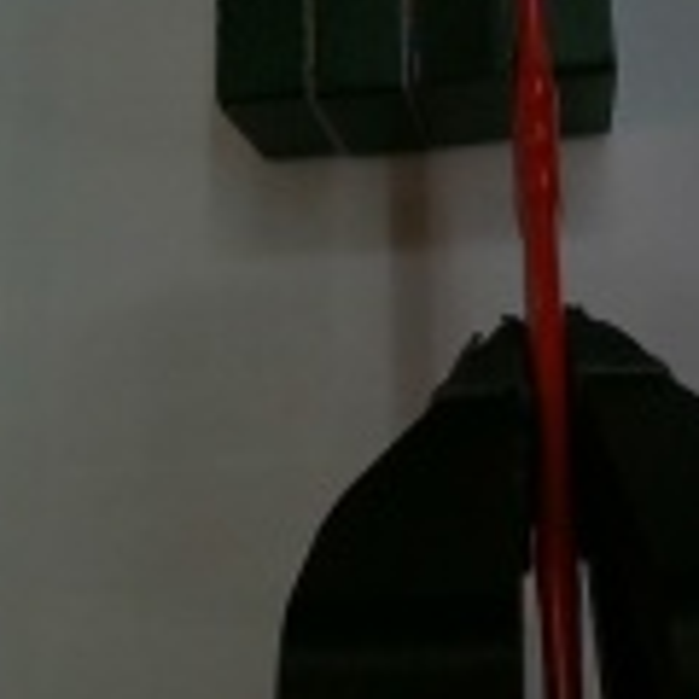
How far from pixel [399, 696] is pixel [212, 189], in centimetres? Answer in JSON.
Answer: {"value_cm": 17.7}
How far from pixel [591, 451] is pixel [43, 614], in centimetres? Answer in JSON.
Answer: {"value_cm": 17.4}
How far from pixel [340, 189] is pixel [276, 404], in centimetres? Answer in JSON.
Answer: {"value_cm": 4.3}
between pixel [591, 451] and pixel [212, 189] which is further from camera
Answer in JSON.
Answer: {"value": "pixel [212, 189]"}
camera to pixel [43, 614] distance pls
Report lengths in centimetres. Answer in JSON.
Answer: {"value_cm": 23.8}
